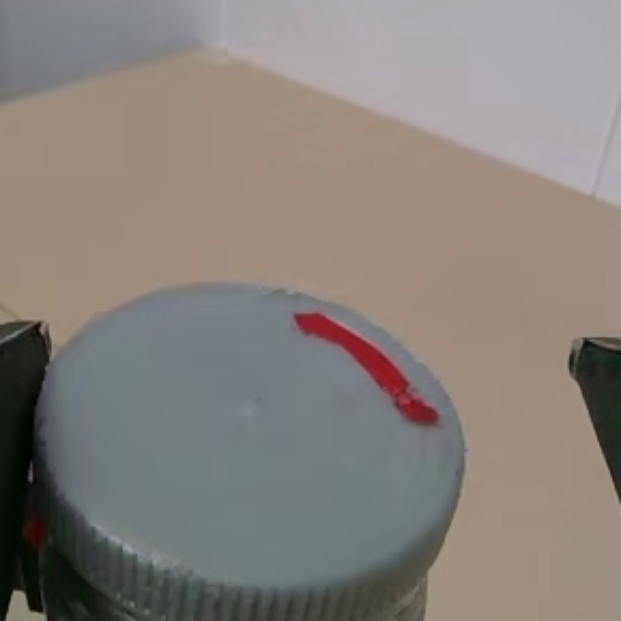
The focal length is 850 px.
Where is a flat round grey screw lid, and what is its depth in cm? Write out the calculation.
Position in the image: (243, 458)
Edge pixels: (34, 448), (461, 479)
Span in pixels = sqrt((461 - 34)^2 + (479 - 448)^2) = 428 px
Physical span: about 4.1 cm
Distance = focal length * physical span / span in pixels = 850 * 4.1 / 428 = 8.1 cm
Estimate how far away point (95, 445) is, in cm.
8.0
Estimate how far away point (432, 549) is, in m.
0.077
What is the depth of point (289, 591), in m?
0.068
